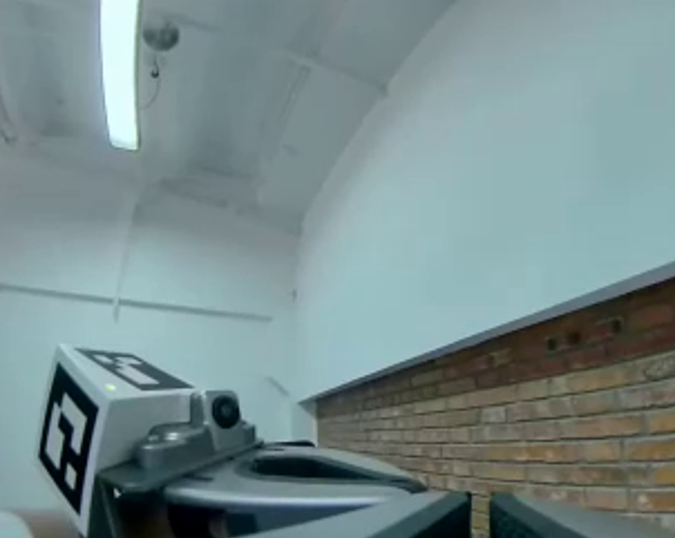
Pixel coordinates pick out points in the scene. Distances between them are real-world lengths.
distance the spot at (242, 519) and the spot at (573, 181) -> About 0.80 m
distance the spot at (273, 311) and the spot at (383, 353) -> About 1.82 m
distance the spot at (631, 141) and the spot at (287, 83) -> About 2.02 m
Do you think the spot at (383, 353) or the spot at (287, 83) is closer to the camera? -> The spot at (383, 353)
Estimate the camera's range to the spot at (242, 519). -> About 0.11 m
How far into the scene is the spot at (573, 181), counting from the camera? -> About 0.62 m
How far is the spot at (349, 378) from me, looking through this camera? -> About 1.64 m
